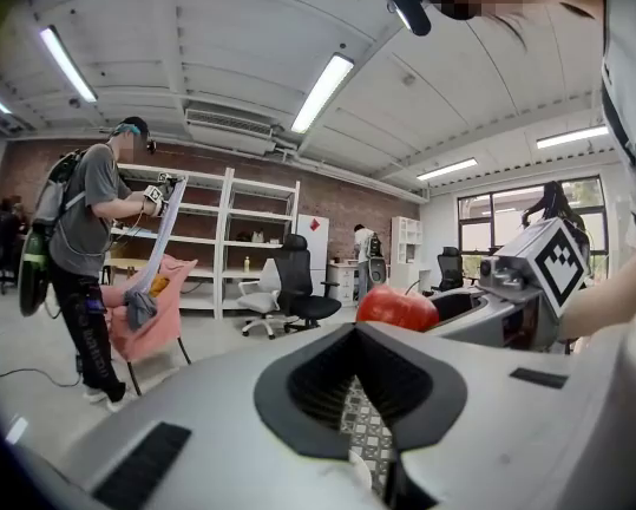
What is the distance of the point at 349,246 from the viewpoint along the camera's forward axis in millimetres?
3251

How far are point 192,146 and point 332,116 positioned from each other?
6.889 ft

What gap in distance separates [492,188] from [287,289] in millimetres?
4247

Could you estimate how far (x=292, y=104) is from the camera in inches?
66.46

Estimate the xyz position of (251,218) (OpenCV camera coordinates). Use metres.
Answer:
(-0.964, -0.507, 2.500)

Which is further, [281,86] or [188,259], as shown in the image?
[188,259]

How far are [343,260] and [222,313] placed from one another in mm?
2097

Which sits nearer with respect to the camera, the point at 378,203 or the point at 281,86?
the point at 281,86

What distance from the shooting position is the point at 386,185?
311.1 cm

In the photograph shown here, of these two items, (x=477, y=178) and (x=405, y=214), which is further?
(x=405, y=214)

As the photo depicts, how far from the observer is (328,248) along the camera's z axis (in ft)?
10.115

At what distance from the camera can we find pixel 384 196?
354.5 centimetres

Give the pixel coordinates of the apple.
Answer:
(398,308)

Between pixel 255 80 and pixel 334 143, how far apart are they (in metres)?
1.499

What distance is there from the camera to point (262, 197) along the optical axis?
2.626 m

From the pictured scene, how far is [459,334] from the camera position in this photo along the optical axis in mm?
100

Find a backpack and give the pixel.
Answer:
(57,190)

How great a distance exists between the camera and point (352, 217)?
3.252 meters

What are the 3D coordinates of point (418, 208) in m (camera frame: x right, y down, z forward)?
(2.569, -1.180, 4.010)
